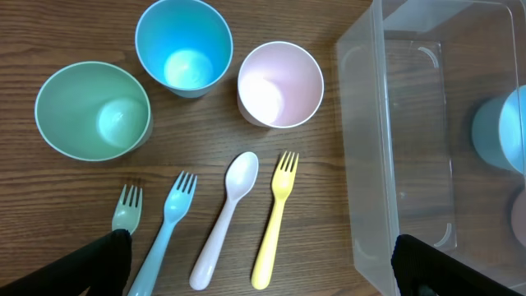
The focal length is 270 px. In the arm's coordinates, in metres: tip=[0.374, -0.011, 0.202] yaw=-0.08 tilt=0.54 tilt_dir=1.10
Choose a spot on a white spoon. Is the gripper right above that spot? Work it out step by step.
White spoon: at (242, 173)
Going straight down, the gripper lands at: (221, 184)
Gap right in the picture ≈ 0.022 m
Gap up in the picture ≈ 0.013 m
Picture right, in the arm's axes = (cos(yaw), sin(yaw)) = (cos(-0.08), sin(-0.08)) = (0.997, -0.080)
Picture up, in the arm's axes = (-sin(yaw), cos(yaw)) = (0.080, 0.997)
Move = gap right × picture right + gap up × picture up = 0.022 × (0.997, -0.080) + 0.013 × (0.080, 0.997) = (0.023, 0.011) m
New position = tip + move = (0.374, -0.011) + (0.023, 0.011) = (0.397, 0.000) m
Length of the move = √(0.023² + 0.011²) = 0.025 m
Lined up (within 0.02 m)? 0.025 ≥ 0.02, so no
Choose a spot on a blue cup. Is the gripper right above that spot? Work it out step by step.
Blue cup: at (183, 36)
Going straight down, the gripper lands at: (221, 184)
Gap right in the picture ≈ -0.042 m
Gap up in the picture ≈ 0.151 m
Picture right, in the arm's axes = (cos(yaw), sin(yaw)) = (cos(-0.08), sin(-0.08)) = (0.997, -0.080)
Picture up, in the arm's axes = (-sin(yaw), cos(yaw)) = (0.080, 0.997)
Move = gap right × picture right + gap up × picture up = -0.042 × (0.997, -0.080) + 0.151 × (0.080, 0.997) = (-0.030, 0.154) m
New position = tip + move = (0.374, -0.011) + (-0.030, 0.154) = (0.344, 0.143) m
Length of the move = √((-0.030)² + 0.154²) = 0.157 m
Lined up (within 0.02 m)? 0.157 ≥ 0.02, so no
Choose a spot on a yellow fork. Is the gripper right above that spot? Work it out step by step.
Yellow fork: at (288, 165)
Going straight down, the gripper lands at: (221, 184)
Gap right in the picture ≈ 0.077 m
Gap up in the picture ≈ 0.022 m
Picture right, in the arm's axes = (cos(yaw), sin(yaw)) = (cos(-0.08), sin(-0.08)) = (0.997, -0.080)
Picture up, in the arm's axes = (-sin(yaw), cos(yaw)) = (0.080, 0.997)
Move = gap right × picture right + gap up × picture up = 0.077 × (0.997, -0.080) + 0.022 × (0.080, 0.997) = (0.079, 0.016) m
New position = tip + move = (0.374, -0.011) + (0.079, 0.016) = (0.453, 0.005) m
Length of the move = √(0.079² + 0.016²) = 0.081 m
Lined up (within 0.02 m)? 0.081 ≥ 0.02, so no
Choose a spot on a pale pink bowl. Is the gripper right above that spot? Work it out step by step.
Pale pink bowl: at (280, 79)
Going straight down, the gripper lands at: (221, 184)
Gap right in the picture ≈ 0.060 m
Gap up in the picture ≈ 0.116 m
Picture right, in the arm's axes = (cos(yaw), sin(yaw)) = (cos(-0.08), sin(-0.08)) = (0.997, -0.080)
Picture up, in the arm's axes = (-sin(yaw), cos(yaw)) = (0.080, 0.997)
Move = gap right × picture right + gap up × picture up = 0.060 × (0.997, -0.080) + 0.116 × (0.080, 0.997) = (0.069, 0.111) m
New position = tip + move = (0.374, -0.011) + (0.069, 0.111) = (0.443, 0.100) m
Length of the move = √(0.069² + 0.111²) = 0.131 m
Lined up (within 0.02 m)? 0.131 ≥ 0.02, so no
